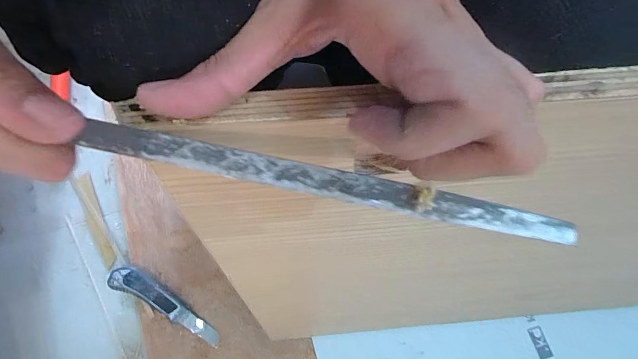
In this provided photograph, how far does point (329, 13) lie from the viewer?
0.314ft

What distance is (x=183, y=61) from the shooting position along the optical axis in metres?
0.12

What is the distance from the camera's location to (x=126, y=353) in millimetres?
435

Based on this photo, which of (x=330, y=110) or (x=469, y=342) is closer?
(x=330, y=110)

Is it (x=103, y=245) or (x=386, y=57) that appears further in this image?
(x=103, y=245)

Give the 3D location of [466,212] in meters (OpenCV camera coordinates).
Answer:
(0.049, 0.011, 0.103)

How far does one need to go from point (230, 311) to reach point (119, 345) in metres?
0.16

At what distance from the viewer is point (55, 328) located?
45.2cm

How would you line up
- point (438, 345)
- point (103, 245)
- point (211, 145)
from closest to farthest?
point (211, 145) < point (438, 345) < point (103, 245)

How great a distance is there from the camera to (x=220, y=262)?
8.24 inches

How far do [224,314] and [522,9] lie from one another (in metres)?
0.46

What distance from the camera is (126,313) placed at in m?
0.46

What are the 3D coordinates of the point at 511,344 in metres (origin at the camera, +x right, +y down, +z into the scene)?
(0.266, 0.227, 0.433)

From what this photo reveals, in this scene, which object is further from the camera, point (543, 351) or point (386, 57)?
point (543, 351)

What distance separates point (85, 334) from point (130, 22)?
0.52m

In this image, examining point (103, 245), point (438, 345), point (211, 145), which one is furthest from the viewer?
point (103, 245)

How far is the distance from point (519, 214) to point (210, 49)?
12.2 centimetres

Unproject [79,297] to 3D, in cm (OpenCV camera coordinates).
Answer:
(-35.5, 17.4, 46.5)

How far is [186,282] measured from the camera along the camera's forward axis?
0.45 m

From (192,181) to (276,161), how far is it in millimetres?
54

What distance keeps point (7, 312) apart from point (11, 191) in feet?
0.61

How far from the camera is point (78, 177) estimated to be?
517mm

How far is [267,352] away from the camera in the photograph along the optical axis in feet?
1.40
